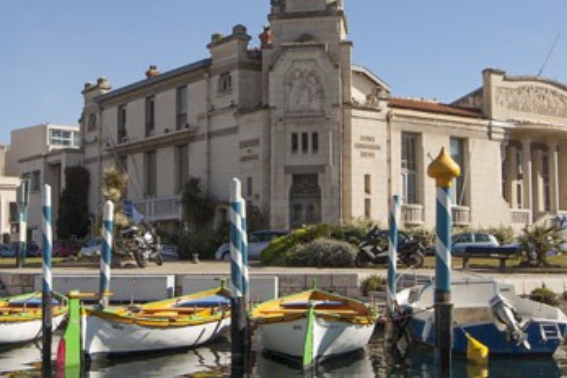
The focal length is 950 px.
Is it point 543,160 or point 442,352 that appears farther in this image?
point 543,160

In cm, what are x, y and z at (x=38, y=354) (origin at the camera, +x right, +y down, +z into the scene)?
(-614, 416, 2362)

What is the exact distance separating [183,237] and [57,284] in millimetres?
18373

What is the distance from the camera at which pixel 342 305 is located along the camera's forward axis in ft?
82.3

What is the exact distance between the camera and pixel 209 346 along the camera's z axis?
25668mm

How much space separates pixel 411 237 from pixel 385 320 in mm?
14093

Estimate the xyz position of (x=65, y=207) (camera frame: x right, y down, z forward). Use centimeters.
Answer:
(-1475, 134, 6344)

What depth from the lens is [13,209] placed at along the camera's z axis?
6937 centimetres

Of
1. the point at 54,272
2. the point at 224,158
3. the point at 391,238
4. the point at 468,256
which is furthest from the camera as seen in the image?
the point at 224,158

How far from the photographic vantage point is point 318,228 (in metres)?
41.8

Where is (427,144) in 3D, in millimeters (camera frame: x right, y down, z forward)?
(7971, -2582, 54673)

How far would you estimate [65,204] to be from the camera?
208 ft

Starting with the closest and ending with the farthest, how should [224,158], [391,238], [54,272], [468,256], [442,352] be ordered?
[442,352] < [391,238] < [54,272] < [468,256] < [224,158]

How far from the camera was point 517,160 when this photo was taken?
197ft

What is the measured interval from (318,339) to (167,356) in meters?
4.02

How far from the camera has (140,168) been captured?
6002 cm

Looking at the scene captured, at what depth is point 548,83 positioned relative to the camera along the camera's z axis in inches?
2399

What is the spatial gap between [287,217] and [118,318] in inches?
1124

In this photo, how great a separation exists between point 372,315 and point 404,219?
1121 inches

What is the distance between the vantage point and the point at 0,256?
1942 inches

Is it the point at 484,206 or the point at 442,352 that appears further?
the point at 484,206

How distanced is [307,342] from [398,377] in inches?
80.0

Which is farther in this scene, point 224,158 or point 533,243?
point 224,158
